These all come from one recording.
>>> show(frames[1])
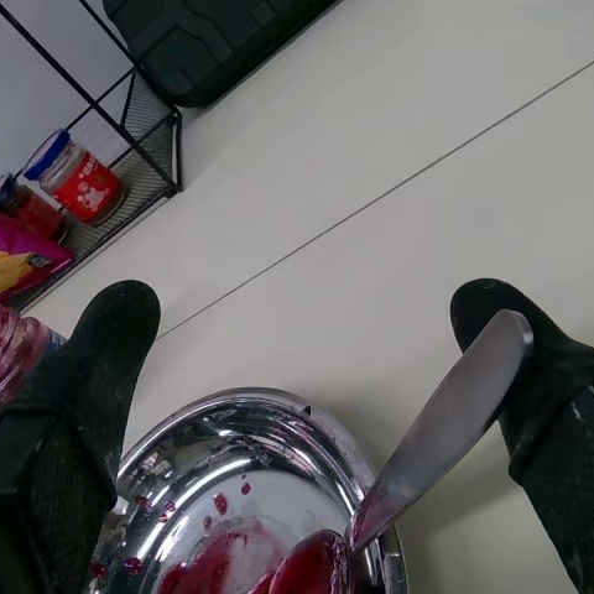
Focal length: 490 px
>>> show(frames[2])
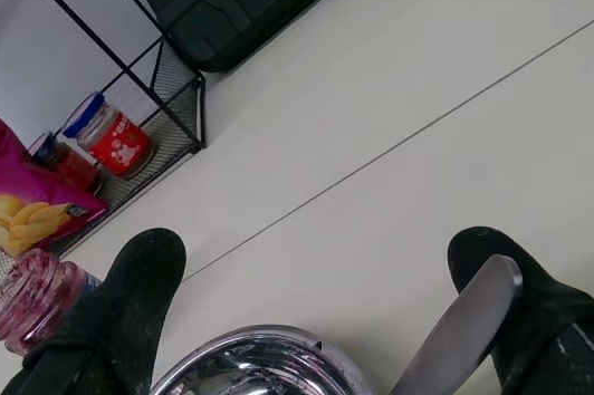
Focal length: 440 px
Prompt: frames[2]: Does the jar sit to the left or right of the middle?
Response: Left.

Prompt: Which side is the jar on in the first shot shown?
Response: Left.

